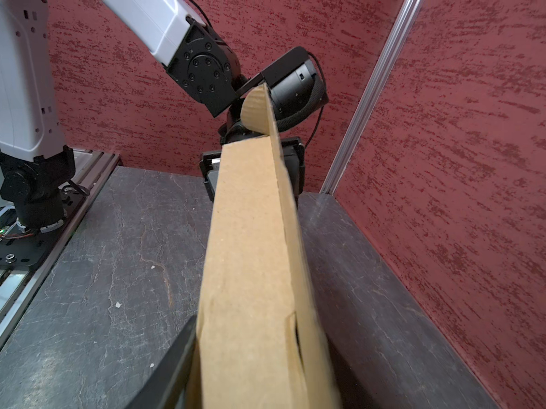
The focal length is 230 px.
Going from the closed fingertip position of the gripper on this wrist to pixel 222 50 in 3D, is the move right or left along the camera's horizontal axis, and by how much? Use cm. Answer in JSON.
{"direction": "left", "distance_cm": 4.0}

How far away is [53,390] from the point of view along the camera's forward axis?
238 mm

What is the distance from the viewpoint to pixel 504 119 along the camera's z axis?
45.8 centimetres

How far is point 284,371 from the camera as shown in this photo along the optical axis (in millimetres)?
67

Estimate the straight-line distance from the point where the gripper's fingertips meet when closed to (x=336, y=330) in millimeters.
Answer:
385

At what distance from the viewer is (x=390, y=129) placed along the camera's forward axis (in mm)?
687

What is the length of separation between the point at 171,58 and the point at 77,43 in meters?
0.496

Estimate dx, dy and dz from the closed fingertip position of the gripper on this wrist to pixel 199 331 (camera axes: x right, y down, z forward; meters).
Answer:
(-0.014, -0.008, -0.018)

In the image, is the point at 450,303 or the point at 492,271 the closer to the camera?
the point at 492,271

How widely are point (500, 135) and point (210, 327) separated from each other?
59.7 cm

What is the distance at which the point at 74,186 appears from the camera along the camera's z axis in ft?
1.506

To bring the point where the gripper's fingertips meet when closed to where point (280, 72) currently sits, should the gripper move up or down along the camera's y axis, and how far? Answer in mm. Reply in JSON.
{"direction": "up", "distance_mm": 182}

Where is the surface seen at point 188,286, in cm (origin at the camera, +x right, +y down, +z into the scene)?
(-15.0, 13.4, 39.3)

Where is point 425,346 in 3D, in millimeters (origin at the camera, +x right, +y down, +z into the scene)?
(276, 244, 464)

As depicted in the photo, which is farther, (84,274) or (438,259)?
(438,259)

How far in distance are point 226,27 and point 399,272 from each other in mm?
728

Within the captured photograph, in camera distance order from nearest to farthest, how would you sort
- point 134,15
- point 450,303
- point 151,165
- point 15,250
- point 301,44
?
point 134,15 → point 15,250 → point 450,303 → point 301,44 → point 151,165

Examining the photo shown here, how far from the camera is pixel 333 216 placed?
2.428ft

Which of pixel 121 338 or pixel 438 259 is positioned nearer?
pixel 121 338

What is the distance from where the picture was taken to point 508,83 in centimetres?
45.5

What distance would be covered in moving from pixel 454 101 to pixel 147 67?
0.725m

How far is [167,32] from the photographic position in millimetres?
217

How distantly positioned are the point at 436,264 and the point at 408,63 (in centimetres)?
49.0

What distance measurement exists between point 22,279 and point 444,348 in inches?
28.48

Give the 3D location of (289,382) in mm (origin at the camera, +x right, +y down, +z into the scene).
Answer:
(4, 46, 65)

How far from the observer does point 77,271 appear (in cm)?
34.5

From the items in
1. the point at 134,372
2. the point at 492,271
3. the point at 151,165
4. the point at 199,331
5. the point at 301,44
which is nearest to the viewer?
the point at 199,331
